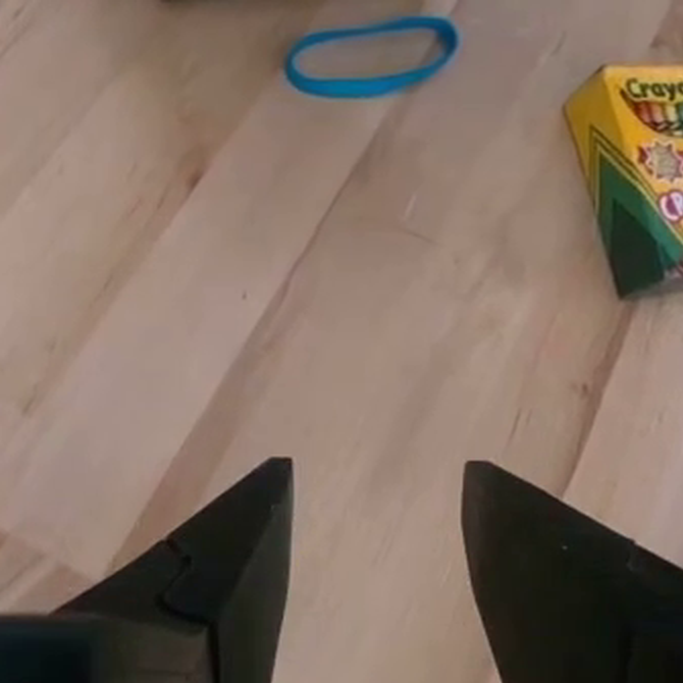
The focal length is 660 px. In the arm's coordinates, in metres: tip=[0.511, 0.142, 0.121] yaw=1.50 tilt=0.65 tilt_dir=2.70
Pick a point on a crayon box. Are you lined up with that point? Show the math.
Crayon box: pixel (675, 174)
Going straight down, the gripper lands at: (257, 507)
Offset right in the image ≈ 0.169 m
Offset up in the image ≈ 0.139 m
Image right, in the arm's axes = (cos(yaw), sin(yaw)) = (cos(1.50), sin(1.50)) = (0.071, 0.997)
Image up, in the arm's axes = (-sin(yaw), cos(yaw)) = (-0.997, 0.071)
Move = offset right × image right + offset up × image up = 0.169 × (0.071, 0.997) + 0.139 × (-0.997, 0.071) = (-0.127, 0.178) m
New position = tip + move = (0.511, 0.142) + (-0.127, 0.178) = (0.384, 0.320) m
Distance to move = √((-0.127)² + 0.178²) = 0.219 m
Lined up (within 0.02 m)? 0.219 ≥ 0.02, so no
